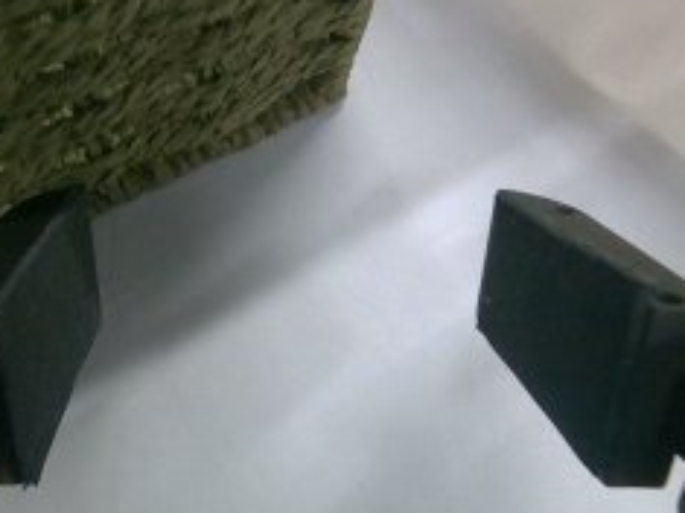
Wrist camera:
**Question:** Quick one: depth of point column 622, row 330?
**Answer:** 8.2 centimetres.

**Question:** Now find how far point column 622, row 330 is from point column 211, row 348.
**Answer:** 7.5 centimetres.

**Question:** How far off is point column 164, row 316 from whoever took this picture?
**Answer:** 12.6 centimetres.

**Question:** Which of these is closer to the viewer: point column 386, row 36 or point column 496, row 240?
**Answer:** Point column 496, row 240.

